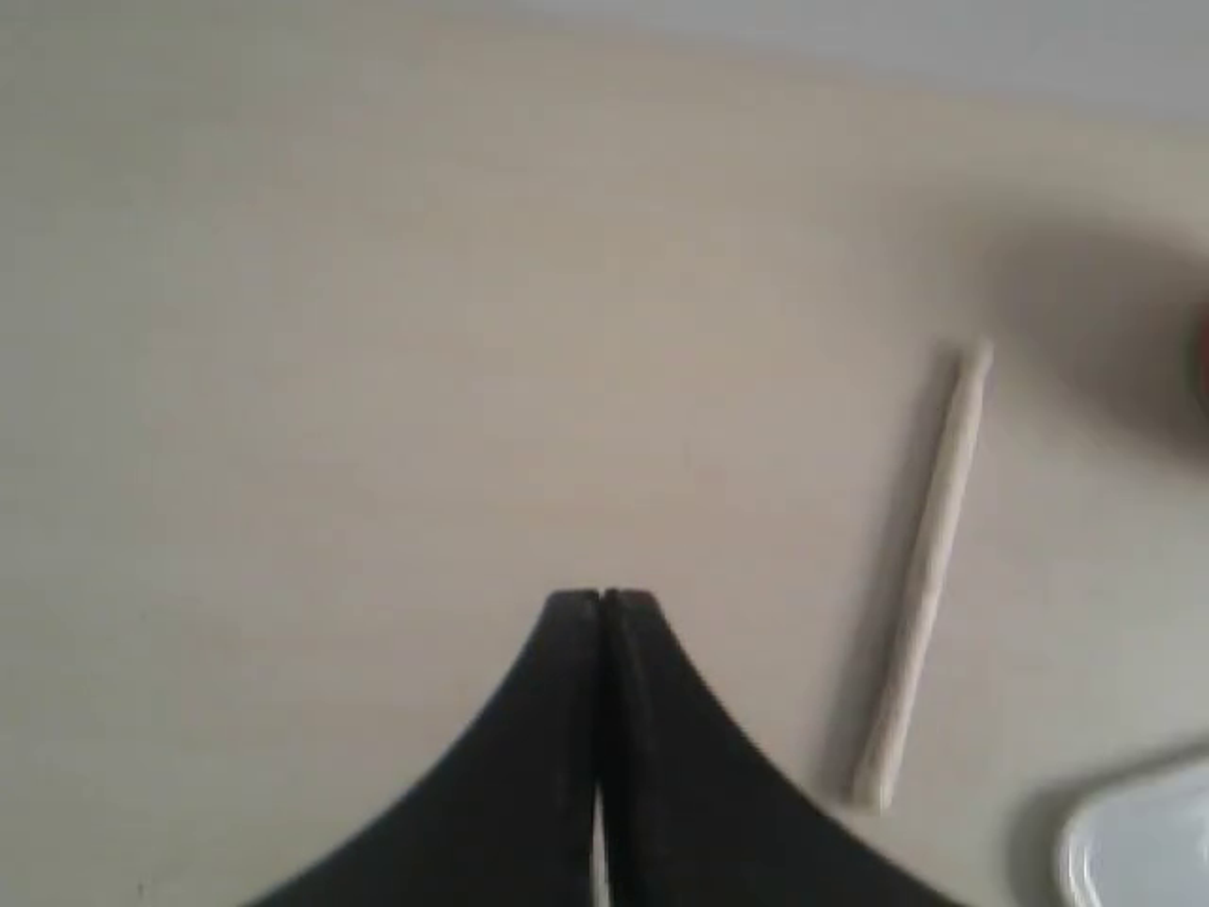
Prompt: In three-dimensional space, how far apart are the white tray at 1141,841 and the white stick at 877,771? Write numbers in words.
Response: One hundred twelve millimetres.

